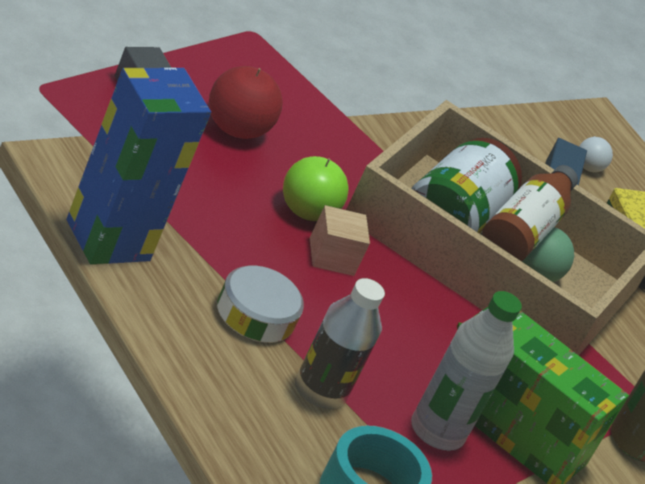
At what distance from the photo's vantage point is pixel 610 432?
2.44m

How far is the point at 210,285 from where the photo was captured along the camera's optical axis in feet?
7.84

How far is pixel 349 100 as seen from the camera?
3.91m

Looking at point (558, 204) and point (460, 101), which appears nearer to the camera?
point (558, 204)

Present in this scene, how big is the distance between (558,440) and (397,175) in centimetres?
44.5

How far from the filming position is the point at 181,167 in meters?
2.30

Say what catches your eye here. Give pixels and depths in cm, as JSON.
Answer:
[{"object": "ball", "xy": [552, 256], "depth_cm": 254.6}, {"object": "bottle", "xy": [468, 375], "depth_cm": 226.1}]

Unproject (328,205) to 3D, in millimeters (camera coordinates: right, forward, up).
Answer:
(7, 2495, 40)

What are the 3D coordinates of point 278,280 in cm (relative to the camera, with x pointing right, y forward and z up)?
(-4.5, 237.6, -3.9)

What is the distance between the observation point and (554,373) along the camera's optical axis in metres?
2.30

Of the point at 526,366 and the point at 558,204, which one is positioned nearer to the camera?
the point at 526,366

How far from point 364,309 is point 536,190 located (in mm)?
364

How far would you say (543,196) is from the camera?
8.273 feet

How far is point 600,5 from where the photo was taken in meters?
4.46

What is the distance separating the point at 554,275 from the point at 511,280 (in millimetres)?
90

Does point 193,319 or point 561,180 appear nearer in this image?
point 193,319

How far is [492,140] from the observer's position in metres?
2.62

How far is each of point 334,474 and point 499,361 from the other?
20.2 centimetres
